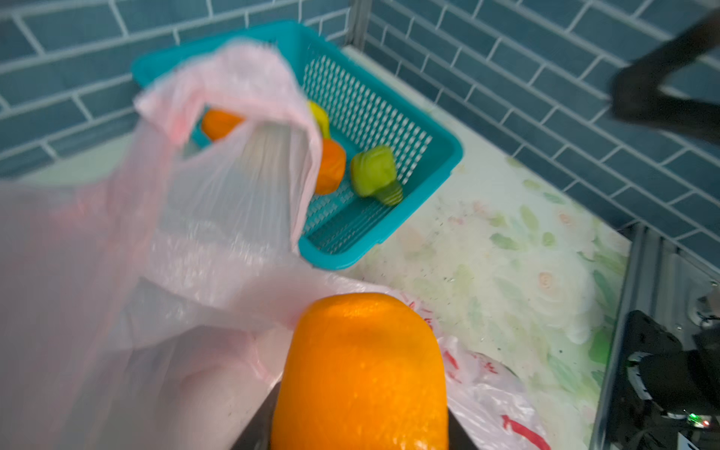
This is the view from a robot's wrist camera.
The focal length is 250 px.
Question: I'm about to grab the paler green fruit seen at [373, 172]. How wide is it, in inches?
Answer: 2.6

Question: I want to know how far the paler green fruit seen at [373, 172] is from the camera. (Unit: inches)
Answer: 13.8

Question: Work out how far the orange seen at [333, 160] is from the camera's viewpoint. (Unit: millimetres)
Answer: 353

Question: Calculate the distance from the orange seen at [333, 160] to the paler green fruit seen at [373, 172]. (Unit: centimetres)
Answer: 5.8

